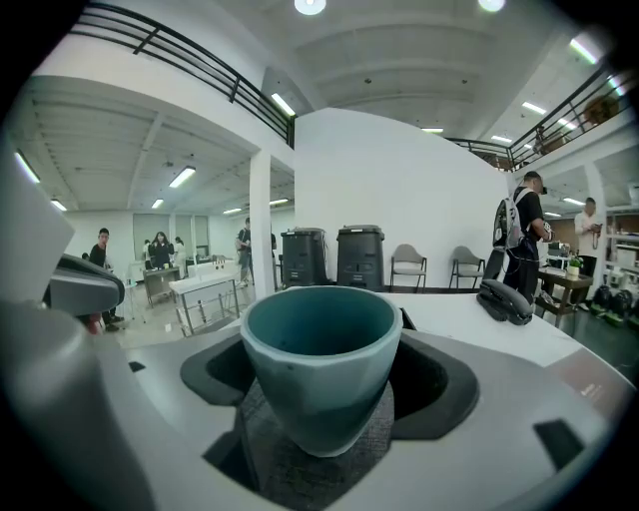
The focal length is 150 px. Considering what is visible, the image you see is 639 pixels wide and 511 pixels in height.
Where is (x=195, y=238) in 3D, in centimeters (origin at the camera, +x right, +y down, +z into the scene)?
(-477.2, -62.1, 475.7)

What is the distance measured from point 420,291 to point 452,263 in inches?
27.12

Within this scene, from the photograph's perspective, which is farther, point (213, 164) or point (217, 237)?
point (217, 237)

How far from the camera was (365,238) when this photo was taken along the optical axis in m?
1.712

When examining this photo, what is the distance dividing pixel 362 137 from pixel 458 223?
2.132 metres

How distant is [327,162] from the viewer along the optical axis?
245.8 centimetres

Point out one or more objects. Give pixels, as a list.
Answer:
- cup [320,358]

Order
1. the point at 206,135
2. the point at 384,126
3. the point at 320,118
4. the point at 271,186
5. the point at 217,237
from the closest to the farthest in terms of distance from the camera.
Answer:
1. the point at 206,135
2. the point at 384,126
3. the point at 320,118
4. the point at 271,186
5. the point at 217,237

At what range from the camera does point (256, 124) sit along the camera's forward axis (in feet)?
5.529

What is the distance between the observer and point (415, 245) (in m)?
2.115

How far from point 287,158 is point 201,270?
3572 millimetres

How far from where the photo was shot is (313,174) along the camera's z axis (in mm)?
2585

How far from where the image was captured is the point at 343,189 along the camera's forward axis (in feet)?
7.948

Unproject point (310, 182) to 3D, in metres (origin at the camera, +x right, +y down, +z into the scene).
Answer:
(-0.193, -1.337, 2.625)

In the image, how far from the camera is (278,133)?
2401mm

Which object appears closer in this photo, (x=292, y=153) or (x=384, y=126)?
(x=384, y=126)

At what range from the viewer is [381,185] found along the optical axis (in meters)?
2.201

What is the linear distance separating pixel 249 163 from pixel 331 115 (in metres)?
1.890
